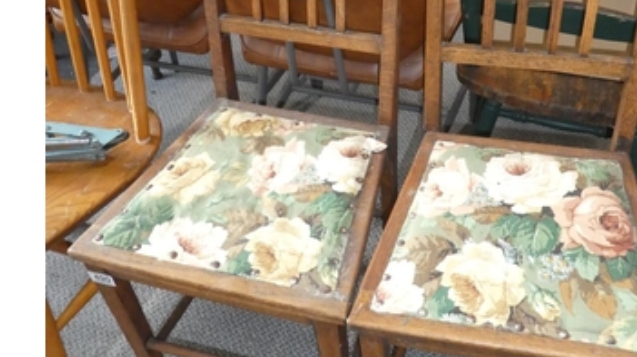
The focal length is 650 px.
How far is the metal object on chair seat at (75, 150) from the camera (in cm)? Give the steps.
Edge pixels: (45, 153), (105, 152)
Real size ≈ 9.4 cm
Size in pixels = √((105 − 45)² + (153 − 152)²) = 60 px
Distance = focal length × real size / size in pixels = 650 × 9.4 / 60 = 101.8 cm
